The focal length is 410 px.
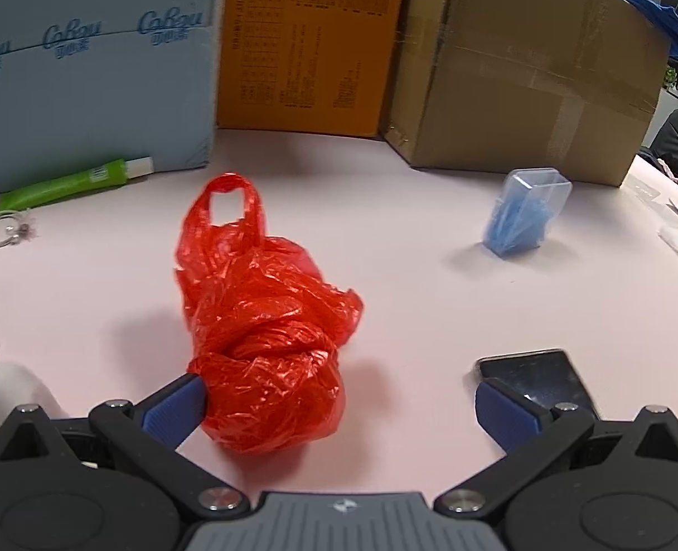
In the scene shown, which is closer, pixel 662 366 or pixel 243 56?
pixel 662 366

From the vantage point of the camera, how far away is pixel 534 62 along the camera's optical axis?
389mm

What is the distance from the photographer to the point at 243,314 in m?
0.14

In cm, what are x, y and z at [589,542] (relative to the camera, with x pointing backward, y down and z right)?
(-4.1, 3.7, 3.5)

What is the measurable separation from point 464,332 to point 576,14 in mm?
410

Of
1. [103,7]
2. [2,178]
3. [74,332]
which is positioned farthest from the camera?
[2,178]

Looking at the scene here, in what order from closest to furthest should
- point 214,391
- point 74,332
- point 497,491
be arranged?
1. point 497,491
2. point 214,391
3. point 74,332

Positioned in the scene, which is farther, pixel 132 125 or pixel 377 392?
pixel 132 125

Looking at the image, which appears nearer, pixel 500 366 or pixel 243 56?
pixel 500 366

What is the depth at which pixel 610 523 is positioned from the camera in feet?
0.14

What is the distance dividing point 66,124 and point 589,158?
0.64 m

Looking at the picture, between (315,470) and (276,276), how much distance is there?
89mm

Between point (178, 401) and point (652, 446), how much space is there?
0.12m

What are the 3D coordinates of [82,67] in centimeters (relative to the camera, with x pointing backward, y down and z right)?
(-27.1, -17.7, -21.9)

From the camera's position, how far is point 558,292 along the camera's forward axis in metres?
0.30

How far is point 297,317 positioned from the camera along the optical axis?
0.14 m

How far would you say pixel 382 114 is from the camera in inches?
19.24

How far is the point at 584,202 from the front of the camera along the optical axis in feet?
1.56

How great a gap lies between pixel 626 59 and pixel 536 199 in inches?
13.86

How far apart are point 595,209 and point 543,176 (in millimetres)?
226

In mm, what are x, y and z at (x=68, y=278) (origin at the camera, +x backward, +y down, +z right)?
(-239, 1, -183)

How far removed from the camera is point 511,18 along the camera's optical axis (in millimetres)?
348

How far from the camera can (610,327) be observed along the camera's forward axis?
10.98 inches
